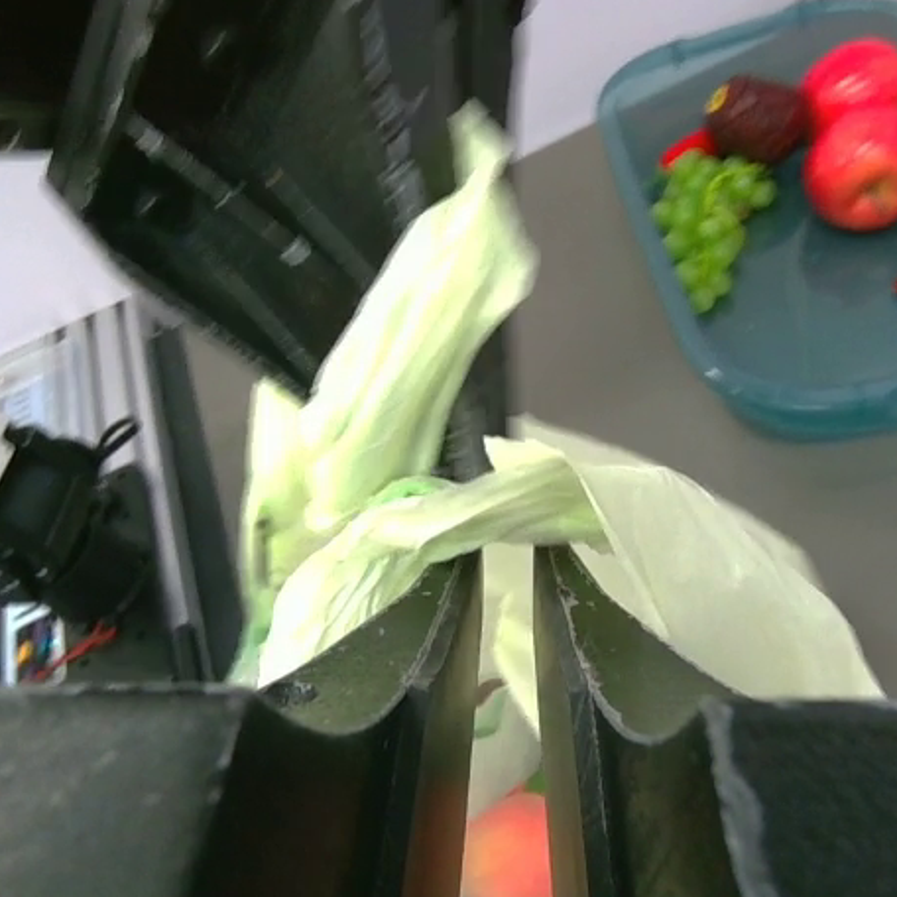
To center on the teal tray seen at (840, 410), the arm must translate right.
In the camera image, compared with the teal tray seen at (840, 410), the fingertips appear lower.
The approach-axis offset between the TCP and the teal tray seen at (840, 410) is 18 cm.
